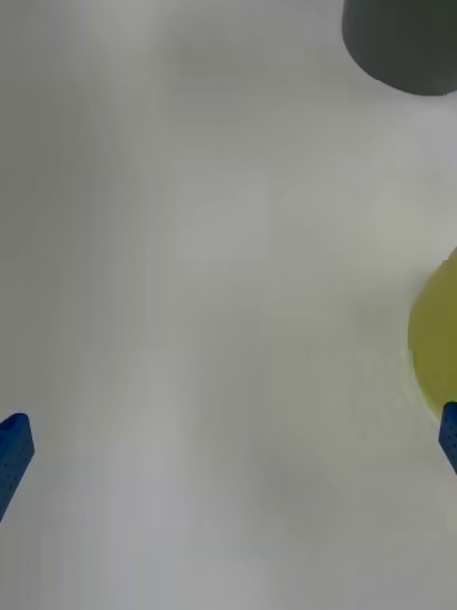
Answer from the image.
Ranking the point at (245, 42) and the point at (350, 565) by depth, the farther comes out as the point at (245, 42).
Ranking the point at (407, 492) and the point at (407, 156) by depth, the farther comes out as the point at (407, 156).
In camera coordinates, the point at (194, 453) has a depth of 16.9 in.
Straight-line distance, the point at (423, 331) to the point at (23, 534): 12.9 in.
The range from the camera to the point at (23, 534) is 15.8 in.
